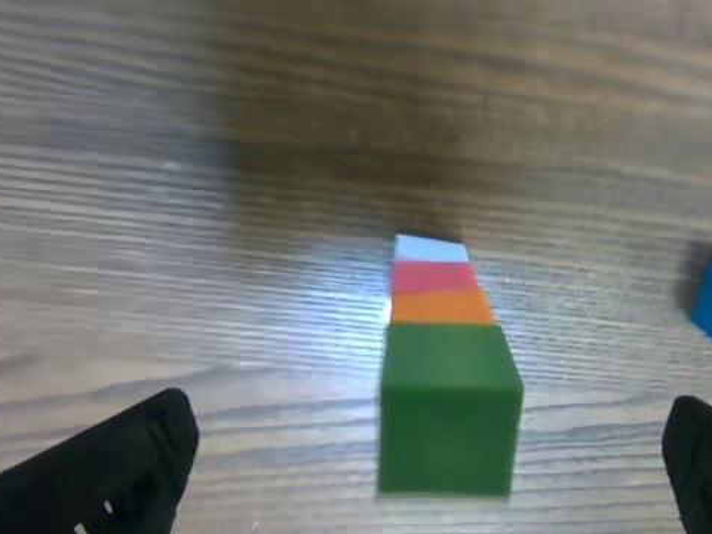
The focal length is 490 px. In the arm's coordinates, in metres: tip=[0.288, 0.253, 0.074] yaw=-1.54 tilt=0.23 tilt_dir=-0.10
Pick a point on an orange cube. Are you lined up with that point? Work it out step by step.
Orange cube: at (441, 309)
Spot straight below the gripper: (429, 421)
Offset right in the picture: about 0.003 m
Offset up in the picture: about 0.016 m
Picture right, in the arm's axes = (cos(yaw), sin(yaw)) = (cos(-1.54), sin(-1.54)) = (0.031, -1.000)
Picture up, in the arm's axes = (-sin(yaw), cos(yaw)) = (1.000, 0.031)
Move = offset right * picture right + offset up * picture up = 0.003 * (0.031, -1.000) + 0.016 * (1.000, 0.031) = (0.016, -0.003) m
Target = tip + move = (0.288, 0.253) + (0.016, -0.003) = (0.304, 0.250) m
Distance to move = sqrt(0.016^2 + (-0.003)^2) = 0.016 m
Lined up (within 0.02 m)? 0.016 < 0.02, so yes
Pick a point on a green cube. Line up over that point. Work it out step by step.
Green cube: at (450, 404)
Spot straight below the gripper: (429, 421)
Offset right in the picture: about 0.003 m
Offset up in the picture: about 0.012 m
Picture right, in the arm's axes = (cos(yaw), sin(yaw)) = (cos(-1.54), sin(-1.54)) = (0.031, -1.000)
Picture up, in the arm's axes = (-sin(yaw), cos(yaw)) = (1.000, 0.031)
Move = offset right * picture right + offset up * picture up = 0.003 * (0.031, -1.000) + 0.012 * (1.000, 0.031) = (0.012, -0.003) m
Target = tip + move = (0.288, 0.253) + (0.012, -0.003) = (0.300, 0.250) m
Distance to move = sqrt(0.012^2 + (-0.003)^2) = 0.012 m
Lined up before the move (within 0.02 m)? 0.012 < 0.02, so yes
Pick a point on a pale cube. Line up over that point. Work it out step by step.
Pale cube: at (429, 248)
Spot straight below the gripper: (429, 421)
Offset right in the picture: about 0.002 m
Offset up in the picture: about 0.018 m
Picture right, in the arm's axes = (cos(yaw), sin(yaw)) = (cos(-1.54), sin(-1.54)) = (0.031, -1.000)
Picture up, in the arm's axes = (-sin(yaw), cos(yaw)) = (1.000, 0.031)
Move = offset right * picture right + offset up * picture up = 0.002 * (0.031, -1.000) + 0.018 * (1.000, 0.031) = (0.018, -0.001) m
Target = tip + move = (0.288, 0.253) + (0.018, -0.001) = (0.306, 0.252) m
Distance to move = sqrt(0.018^2 + (-0.001)^2) = 0.018 m
Lined up before the move (within 0.02 m)? 0.018 < 0.02, so yes
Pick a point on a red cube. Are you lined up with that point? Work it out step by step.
Red cube: at (430, 278)
Spot straight below the gripper: (429, 421)
Offset right in the picture: about 0.001 m
Offset up in the picture: about 0.016 m
Picture right, in the arm's axes = (cos(yaw), sin(yaw)) = (cos(-1.54), sin(-1.54)) = (0.031, -1.000)
Picture up, in the arm's axes = (-sin(yaw), cos(yaw)) = (1.000, 0.031)
Move = offset right * picture right + offset up * picture up = 0.001 * (0.031, -1.000) + 0.016 * (1.000, 0.031) = (0.016, -0.001) m
Target = tip + move = (0.288, 0.253) + (0.016, -0.001) = (0.304, 0.252) m
Distance to move = sqrt(0.016^2 + (-0.001)^2) = 0.016 m
Lined up (within 0.02 m)? 0.016 < 0.02, so yes
